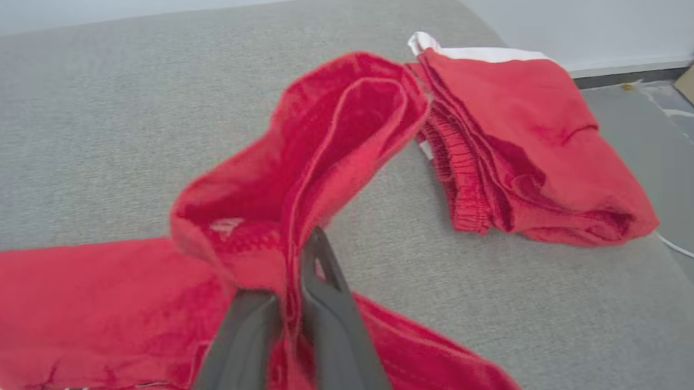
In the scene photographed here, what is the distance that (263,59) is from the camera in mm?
338

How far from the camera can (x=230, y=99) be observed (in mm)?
299

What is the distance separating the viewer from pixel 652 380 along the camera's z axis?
23.1 centimetres

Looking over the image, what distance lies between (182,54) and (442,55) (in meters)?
0.23

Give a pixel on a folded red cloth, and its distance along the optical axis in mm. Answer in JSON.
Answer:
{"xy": [528, 146], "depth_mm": 231}

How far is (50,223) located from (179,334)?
0.12 metres

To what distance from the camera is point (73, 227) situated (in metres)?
0.21

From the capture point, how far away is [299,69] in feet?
1.09

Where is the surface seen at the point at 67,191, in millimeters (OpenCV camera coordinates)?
(-189, -4, 227)

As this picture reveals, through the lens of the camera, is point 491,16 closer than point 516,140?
No

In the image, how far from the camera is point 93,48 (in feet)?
1.07

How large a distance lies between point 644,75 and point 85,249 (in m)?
1.27

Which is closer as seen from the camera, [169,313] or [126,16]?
[169,313]

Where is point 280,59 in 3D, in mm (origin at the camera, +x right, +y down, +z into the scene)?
(-61, -124, 340)

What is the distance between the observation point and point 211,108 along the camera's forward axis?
0.29m

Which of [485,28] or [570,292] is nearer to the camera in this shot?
[570,292]

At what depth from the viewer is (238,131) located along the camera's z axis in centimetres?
27.8

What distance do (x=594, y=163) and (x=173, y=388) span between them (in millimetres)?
313
